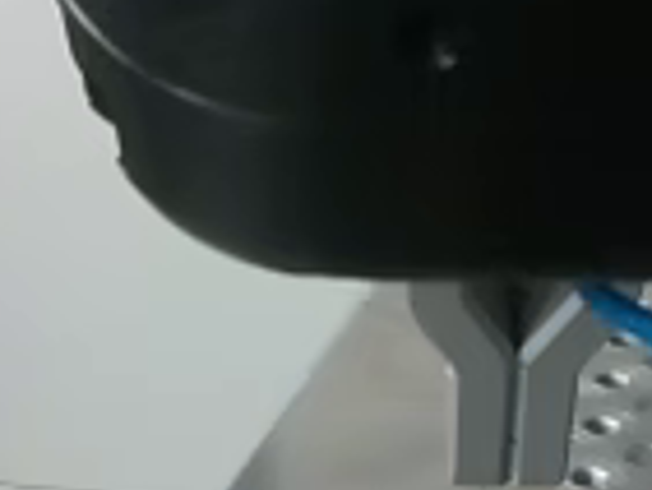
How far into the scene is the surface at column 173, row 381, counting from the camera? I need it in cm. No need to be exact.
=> around 142 cm
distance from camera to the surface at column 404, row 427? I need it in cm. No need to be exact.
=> around 26 cm
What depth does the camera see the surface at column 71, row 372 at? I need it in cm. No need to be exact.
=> around 145 cm
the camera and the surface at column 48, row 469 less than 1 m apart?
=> no
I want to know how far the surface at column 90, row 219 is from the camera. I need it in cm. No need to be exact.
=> around 138 cm
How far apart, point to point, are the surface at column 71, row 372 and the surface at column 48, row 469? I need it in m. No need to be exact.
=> around 0.13 m
